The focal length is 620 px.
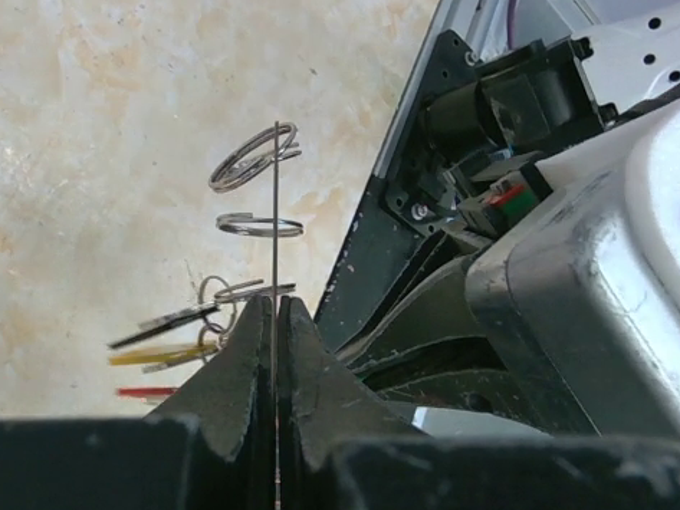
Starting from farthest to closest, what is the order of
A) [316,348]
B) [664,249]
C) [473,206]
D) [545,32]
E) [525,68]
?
[545,32]
[525,68]
[473,206]
[316,348]
[664,249]

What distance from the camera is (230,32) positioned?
1.424 feet

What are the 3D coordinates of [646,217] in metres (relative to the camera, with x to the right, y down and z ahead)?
(0.041, -0.005, 0.087)

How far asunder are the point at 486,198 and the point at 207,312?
11.03 inches

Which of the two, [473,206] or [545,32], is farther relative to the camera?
[545,32]

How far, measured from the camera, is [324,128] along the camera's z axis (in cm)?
48.1

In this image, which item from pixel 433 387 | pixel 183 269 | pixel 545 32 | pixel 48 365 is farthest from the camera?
pixel 545 32

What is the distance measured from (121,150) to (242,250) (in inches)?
4.13

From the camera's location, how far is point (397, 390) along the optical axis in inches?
8.14

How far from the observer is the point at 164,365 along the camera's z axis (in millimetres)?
378

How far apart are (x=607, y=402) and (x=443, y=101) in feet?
1.495

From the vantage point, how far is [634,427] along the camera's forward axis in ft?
0.300

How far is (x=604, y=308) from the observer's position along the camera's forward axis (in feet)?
0.278

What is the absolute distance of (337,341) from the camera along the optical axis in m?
0.466

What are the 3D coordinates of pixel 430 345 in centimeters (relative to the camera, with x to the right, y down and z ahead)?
(2.6, 2.7, 18.8)

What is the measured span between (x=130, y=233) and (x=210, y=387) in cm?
30.5

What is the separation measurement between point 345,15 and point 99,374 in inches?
13.50

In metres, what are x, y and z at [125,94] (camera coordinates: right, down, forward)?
(-0.136, -0.102, 0.377)

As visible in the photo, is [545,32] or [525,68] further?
[545,32]

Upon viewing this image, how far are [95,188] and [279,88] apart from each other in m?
0.164

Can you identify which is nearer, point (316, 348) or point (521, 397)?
point (316, 348)

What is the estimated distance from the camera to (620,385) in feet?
0.293

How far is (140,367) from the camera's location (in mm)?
367
